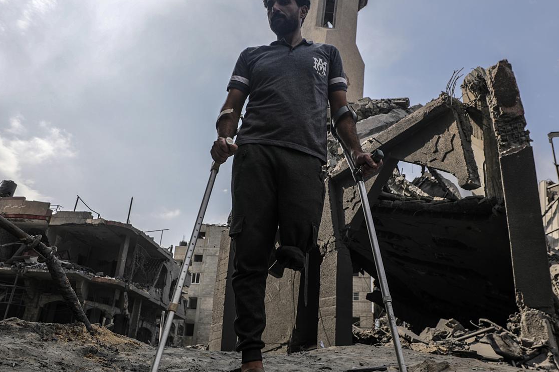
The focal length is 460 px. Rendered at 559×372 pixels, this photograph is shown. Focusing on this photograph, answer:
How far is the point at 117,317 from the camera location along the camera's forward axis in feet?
83.4

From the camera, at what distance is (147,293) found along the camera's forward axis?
2687 centimetres

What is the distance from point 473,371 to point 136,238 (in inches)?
970

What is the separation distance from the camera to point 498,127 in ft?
21.9

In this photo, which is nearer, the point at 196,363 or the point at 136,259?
the point at 196,363

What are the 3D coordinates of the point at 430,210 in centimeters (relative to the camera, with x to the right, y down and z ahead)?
(278, 43, 829)

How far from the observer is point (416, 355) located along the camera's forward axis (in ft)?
15.8

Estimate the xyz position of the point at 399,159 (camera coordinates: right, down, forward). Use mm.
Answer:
(2165, -490, 8077)

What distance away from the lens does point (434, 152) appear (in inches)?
294

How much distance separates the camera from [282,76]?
2789mm

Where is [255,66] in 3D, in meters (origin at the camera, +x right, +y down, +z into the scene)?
(-0.15, -0.78, 2.91)

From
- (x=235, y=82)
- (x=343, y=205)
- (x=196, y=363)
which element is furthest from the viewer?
(x=343, y=205)

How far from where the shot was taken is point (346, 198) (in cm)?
856

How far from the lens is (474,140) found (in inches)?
327

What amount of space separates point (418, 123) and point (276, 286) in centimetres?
385

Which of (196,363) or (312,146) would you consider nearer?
(312,146)

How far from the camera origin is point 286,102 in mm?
2684

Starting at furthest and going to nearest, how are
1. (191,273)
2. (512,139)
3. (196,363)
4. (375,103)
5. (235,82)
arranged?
(191,273), (375,103), (512,139), (196,363), (235,82)

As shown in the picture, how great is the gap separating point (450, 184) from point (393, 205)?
5772mm

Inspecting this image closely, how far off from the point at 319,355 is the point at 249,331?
3.12 meters

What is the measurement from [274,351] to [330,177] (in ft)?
10.7

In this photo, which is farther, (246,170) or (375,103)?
(375,103)

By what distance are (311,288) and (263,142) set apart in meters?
6.33
